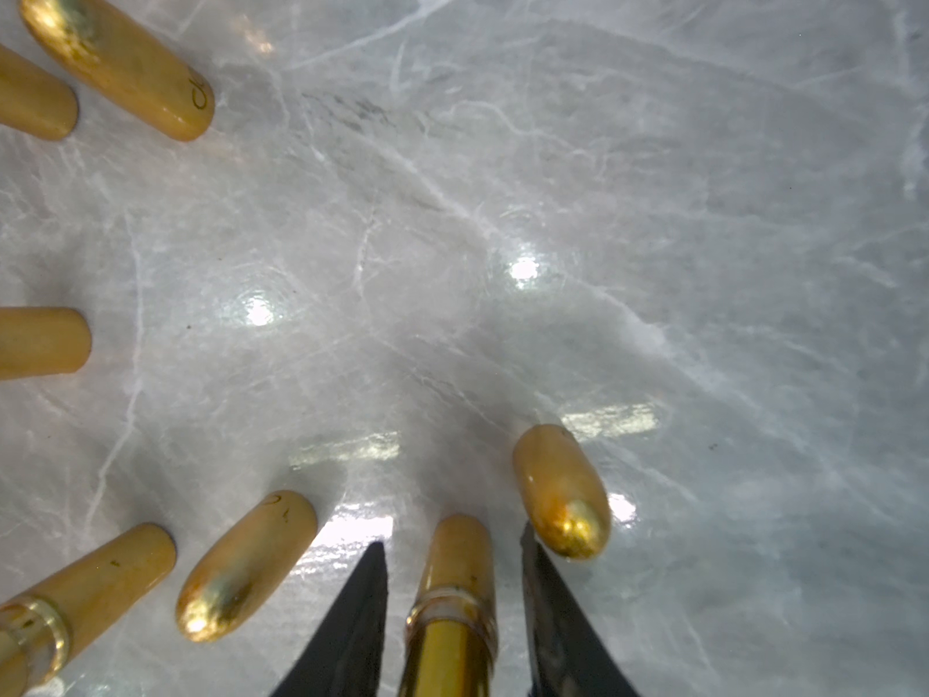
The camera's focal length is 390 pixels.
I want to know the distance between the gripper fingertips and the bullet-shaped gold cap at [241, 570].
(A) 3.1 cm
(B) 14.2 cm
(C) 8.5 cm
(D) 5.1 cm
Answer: D
